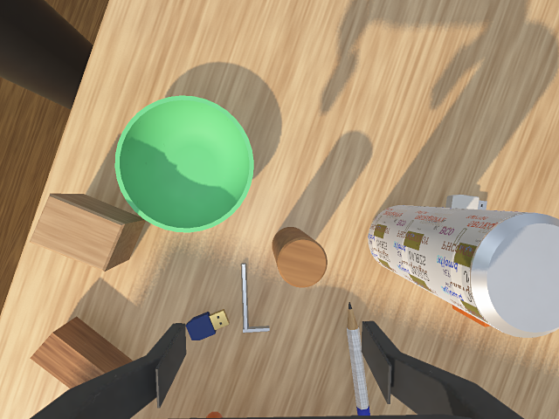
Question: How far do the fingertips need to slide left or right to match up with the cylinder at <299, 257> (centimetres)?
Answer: About 1.5 cm right.

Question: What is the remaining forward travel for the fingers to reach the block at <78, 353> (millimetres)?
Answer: 82 mm from the fingertips.

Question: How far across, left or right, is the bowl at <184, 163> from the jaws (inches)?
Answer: Roughly 2.7 in left.

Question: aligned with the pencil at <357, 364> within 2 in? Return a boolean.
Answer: false

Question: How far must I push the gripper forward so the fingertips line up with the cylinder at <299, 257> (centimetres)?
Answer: About 5.4 cm, forward only.

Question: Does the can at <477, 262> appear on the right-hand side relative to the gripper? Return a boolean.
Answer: true

